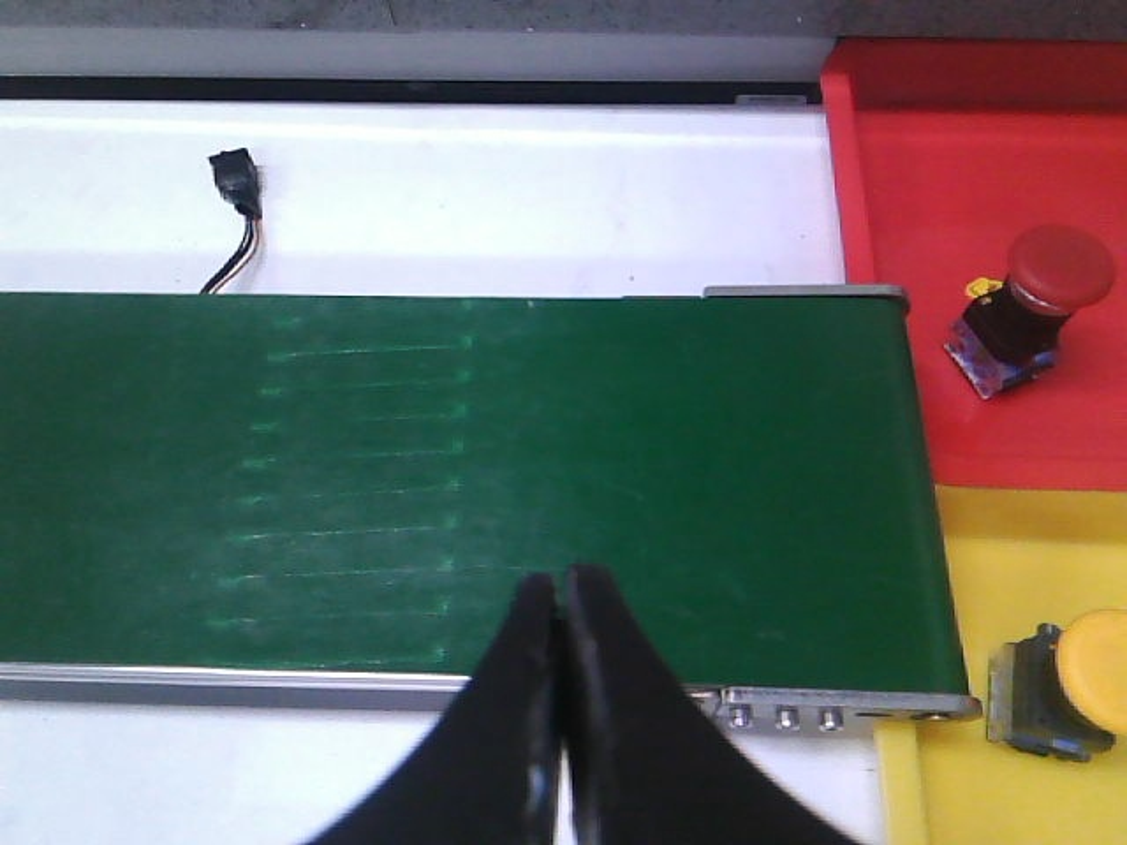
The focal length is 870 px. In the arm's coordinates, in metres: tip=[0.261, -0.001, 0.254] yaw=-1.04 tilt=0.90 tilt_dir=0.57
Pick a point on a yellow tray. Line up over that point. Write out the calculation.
Yellow tray: pixel (1039, 555)
Going straight down, the gripper lands at: (614, 798)
Offset right in the image ~ 0.176 m
Offset up in the image ~ 0.094 m
Image right, in the arm's axes = (cos(yaw), sin(yaw)) = (cos(-1.04), sin(-1.04)) = (0.506, -0.862)
Image up, in the arm's axes = (-sin(yaw), cos(yaw)) = (0.862, 0.506)
Move = offset right * image right + offset up * image up = 0.176 * (0.506, -0.862) + 0.094 * (0.862, 0.506) = (0.170, -0.104) m
New position = tip + move = (0.261, -0.001) + (0.170, -0.104) = (0.431, -0.105) m
Distance to move = sqrt(0.170**2 + (-0.104)**2) = 0.199 m
Lined up before moving (within 0.02 m)? 0.199 >= 0.02, so no
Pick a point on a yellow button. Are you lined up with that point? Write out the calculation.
Yellow button: pixel (1094, 643)
Going straight down, the gripper lands at: (614, 798)
Offset right in the image ~ 0.150 m
Offset up in the image ~ 0.040 m
Image right, in the arm's axes = (cos(yaw), sin(yaw)) = (cos(-1.04), sin(-1.04)) = (0.506, -0.862)
Image up, in the arm's axes = (-sin(yaw), cos(yaw)) = (0.862, 0.506)
Move = offset right * image right + offset up * image up = 0.150 * (0.506, -0.862) + 0.040 * (0.862, 0.506) = (0.110, -0.109) m
New position = tip + move = (0.261, -0.001) + (0.110, -0.109) = (0.371, -0.110) m
Distance to move = sqrt(0.110**2 + (-0.109)**2) = 0.155 m
Lined up (within 0.02 m)? 0.155 >= 0.02, so no
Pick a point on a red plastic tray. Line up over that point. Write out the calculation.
Red plastic tray: pixel (969, 141)
Going straight down, the gripper lands at: (614, 798)
Offset right in the image ~ 0.200 m
Offset up in the image ~ 0.317 m
Image right, in the arm's axes = (cos(yaw), sin(yaw)) = (cos(-1.04), sin(-1.04)) = (0.506, -0.862)
Image up, in the arm's axes = (-sin(yaw), cos(yaw)) = (0.862, 0.506)
Move = offset right * image right + offset up * image up = 0.200 * (0.506, -0.862) + 0.317 * (0.862, 0.506) = (0.374, -0.012) m
New position = tip + move = (0.261, -0.001) + (0.374, -0.012) = (0.635, -0.013) m
Distance to move = sqrt(0.374**2 + (-0.012)**2) = 0.374 m
Lined up before moving (within 0.02 m)? 0.374 >= 0.02, so no
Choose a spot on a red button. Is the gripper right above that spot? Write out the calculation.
Red button: pixel (1059, 263)
Going straight down, the gripper lands at: (614, 798)
Offset right in the image ~ 0.178 m
Offset up in the image ~ 0.181 m
Image right, in the arm's axes = (cos(yaw), sin(yaw)) = (cos(-1.04), sin(-1.04)) = (0.506, -0.862)
Image up, in the arm's axes = (-sin(yaw), cos(yaw)) = (0.862, 0.506)
Move = offset right * image right + offset up * image up = 0.178 * (0.506, -0.862) + 0.181 * (0.862, 0.506) = (0.246, -0.062) m
New position = tip + move = (0.261, -0.001) + (0.246, -0.062) = (0.507, -0.063) m
Distance to move = sqrt(0.246**2 + (-0.062)**2) = 0.254 m
Lined up (within 0.02 m)? 0.254 >= 0.02, so no
